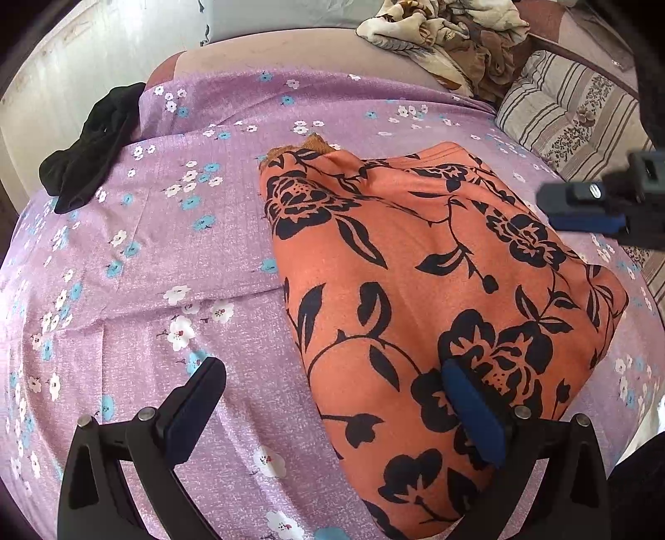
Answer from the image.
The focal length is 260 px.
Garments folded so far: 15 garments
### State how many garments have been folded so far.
15 garments have been folded so far.

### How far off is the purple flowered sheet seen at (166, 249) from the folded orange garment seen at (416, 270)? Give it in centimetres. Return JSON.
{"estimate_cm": 21.1}

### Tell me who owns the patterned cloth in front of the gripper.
I can't tell who owns it from the photo.

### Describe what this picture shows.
A black gripper with blue pads reaches over a bed with a purple flowered sheet, where an orange cloth with a black floral pattern lies near other fabrics and a striped pillow.

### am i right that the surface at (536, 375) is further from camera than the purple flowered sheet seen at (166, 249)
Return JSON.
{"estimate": false}

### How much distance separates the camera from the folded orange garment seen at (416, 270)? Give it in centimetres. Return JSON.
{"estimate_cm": 12.0}

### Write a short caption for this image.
A gripper reaches for an orange floral cloth on a bed.

